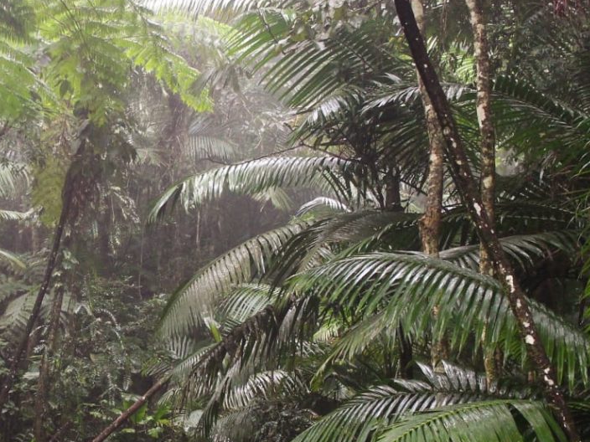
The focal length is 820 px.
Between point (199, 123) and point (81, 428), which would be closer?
point (81, 428)

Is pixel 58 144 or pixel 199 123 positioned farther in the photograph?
pixel 199 123

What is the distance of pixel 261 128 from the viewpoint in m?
12.8

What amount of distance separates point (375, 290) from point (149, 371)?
4578 millimetres

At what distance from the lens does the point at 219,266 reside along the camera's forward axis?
6577mm

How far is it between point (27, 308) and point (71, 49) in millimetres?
3747

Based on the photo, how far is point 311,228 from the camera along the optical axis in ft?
18.8

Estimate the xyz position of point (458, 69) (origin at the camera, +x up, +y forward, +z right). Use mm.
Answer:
(1260, 7571, 1297)

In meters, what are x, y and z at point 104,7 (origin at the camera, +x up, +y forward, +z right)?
(1.66, 6.30, -1.48)

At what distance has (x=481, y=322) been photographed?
3.73m

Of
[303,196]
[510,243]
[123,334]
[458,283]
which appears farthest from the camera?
[303,196]

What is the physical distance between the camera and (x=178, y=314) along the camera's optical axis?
6776 millimetres

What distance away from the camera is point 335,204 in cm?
998

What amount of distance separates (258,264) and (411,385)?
2.41 meters

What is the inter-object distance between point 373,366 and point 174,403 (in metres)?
1.91

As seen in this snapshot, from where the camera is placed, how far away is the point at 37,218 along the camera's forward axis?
9.31m

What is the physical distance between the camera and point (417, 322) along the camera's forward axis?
3.64m

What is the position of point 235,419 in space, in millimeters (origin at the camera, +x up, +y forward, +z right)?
(-1775, 7276, -538)

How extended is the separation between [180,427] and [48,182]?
2.66 metres

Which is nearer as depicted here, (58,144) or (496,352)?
(496,352)

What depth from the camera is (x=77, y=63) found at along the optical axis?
21.3 feet

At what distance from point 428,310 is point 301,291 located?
75 cm

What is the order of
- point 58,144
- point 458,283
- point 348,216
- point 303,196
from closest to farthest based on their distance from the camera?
1. point 458,283
2. point 348,216
3. point 58,144
4. point 303,196
